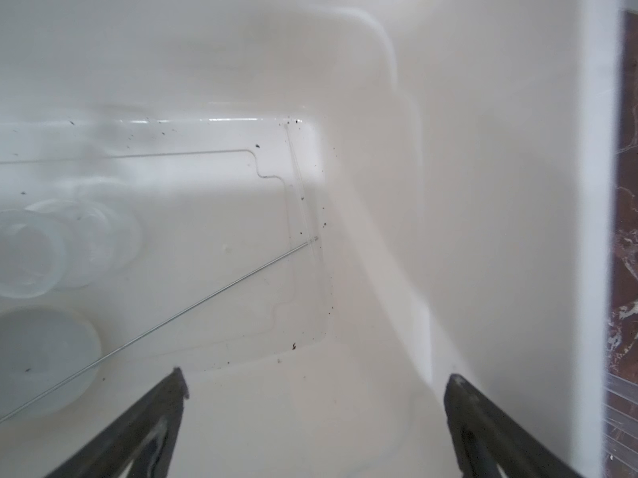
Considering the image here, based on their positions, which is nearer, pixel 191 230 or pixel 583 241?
pixel 583 241

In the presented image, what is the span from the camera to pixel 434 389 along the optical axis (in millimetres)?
121

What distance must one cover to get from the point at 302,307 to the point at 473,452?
159 mm

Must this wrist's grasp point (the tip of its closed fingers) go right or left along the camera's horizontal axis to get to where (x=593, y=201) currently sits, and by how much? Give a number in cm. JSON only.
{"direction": "right", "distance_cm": 7.0}

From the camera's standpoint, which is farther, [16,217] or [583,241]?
[16,217]

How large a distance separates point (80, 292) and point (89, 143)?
9.5 cm

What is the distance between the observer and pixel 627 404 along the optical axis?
373mm

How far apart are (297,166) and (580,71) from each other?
0.17m

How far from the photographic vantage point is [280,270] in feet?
0.72

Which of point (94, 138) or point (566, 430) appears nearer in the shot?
point (566, 430)

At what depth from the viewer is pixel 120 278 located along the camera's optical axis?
0.617 ft

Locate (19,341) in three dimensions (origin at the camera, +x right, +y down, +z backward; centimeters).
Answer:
(-20.1, 6.4, -17.6)

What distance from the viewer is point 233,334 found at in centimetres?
21.4

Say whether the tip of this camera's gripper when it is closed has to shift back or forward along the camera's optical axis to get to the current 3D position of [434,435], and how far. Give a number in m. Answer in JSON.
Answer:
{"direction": "forward", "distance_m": 0.030}

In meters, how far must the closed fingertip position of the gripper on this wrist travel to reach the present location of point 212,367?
0.15

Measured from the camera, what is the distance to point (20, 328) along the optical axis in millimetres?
175

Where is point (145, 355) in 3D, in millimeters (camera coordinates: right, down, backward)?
(-130, 82, -198)

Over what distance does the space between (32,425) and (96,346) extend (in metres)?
0.06

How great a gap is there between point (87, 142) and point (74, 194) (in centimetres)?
3.4

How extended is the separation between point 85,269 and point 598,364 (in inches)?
10.21

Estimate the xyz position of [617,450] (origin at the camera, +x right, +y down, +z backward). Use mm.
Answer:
(409, 271, -376)

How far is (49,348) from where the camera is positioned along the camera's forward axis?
181 millimetres

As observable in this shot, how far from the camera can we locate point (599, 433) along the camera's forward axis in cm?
7.5

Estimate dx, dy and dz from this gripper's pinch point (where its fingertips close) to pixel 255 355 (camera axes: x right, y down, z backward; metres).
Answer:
(-0.050, 0.040, -0.127)

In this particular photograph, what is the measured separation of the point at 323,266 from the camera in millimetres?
230
